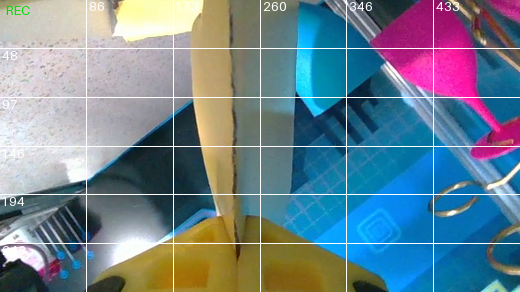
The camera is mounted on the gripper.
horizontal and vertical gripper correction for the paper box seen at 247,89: right 0.2 cm, then up 4.3 cm
